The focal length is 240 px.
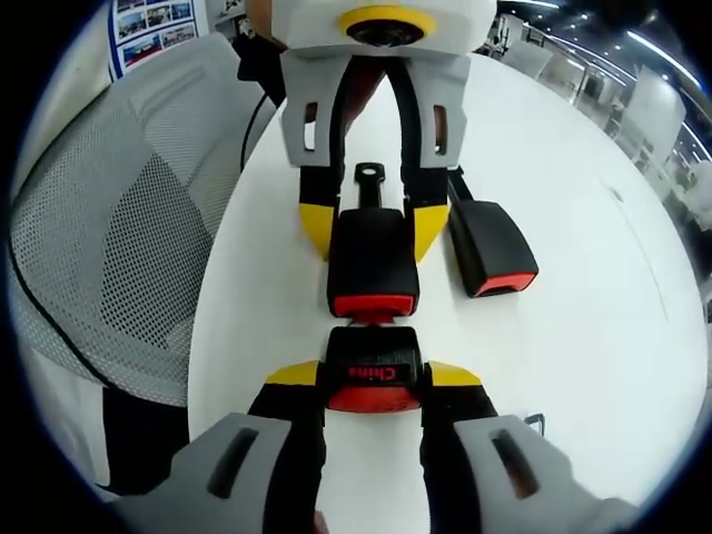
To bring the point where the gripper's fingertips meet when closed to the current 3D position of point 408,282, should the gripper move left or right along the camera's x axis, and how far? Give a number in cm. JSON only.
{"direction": "right", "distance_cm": 2.1}

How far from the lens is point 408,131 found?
0.108 metres

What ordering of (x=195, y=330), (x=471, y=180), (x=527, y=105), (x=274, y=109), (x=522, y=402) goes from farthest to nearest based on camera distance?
1. (x=527, y=105)
2. (x=274, y=109)
3. (x=471, y=180)
4. (x=195, y=330)
5. (x=522, y=402)

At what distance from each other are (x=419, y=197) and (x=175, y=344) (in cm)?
20.1

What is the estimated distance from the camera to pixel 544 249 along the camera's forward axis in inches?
6.99

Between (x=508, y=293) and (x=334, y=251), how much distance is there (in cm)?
13.0

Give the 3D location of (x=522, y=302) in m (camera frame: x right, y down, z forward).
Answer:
(0.124, 0.027, 0.151)

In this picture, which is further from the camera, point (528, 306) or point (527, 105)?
point (527, 105)

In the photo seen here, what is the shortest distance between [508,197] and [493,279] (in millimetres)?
135

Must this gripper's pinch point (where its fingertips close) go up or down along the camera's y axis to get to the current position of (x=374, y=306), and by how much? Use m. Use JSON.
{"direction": "up", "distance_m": 0.041}

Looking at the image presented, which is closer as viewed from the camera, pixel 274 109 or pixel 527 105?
pixel 274 109

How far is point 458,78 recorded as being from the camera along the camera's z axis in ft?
0.256

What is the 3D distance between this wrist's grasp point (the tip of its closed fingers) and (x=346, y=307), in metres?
0.042

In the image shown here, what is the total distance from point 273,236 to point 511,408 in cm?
21.8

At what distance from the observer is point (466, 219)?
15.1 centimetres

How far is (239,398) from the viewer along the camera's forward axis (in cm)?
11.7

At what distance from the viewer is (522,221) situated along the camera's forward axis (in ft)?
0.631

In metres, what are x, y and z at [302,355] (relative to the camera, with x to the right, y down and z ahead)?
(-0.037, 0.054, 0.134)

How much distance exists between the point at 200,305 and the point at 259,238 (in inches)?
2.89

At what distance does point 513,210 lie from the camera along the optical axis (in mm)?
198

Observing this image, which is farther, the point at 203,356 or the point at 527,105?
the point at 527,105

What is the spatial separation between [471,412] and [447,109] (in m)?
0.132

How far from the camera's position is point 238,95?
0.781 ft

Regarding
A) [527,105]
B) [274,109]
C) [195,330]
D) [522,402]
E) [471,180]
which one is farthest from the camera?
[527,105]

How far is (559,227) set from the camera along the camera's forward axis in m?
0.192

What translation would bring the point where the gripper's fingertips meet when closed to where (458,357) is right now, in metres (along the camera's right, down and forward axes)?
(0.057, -0.005, 0.007)

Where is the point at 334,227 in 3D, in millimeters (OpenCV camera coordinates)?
(-17, -24, 139)
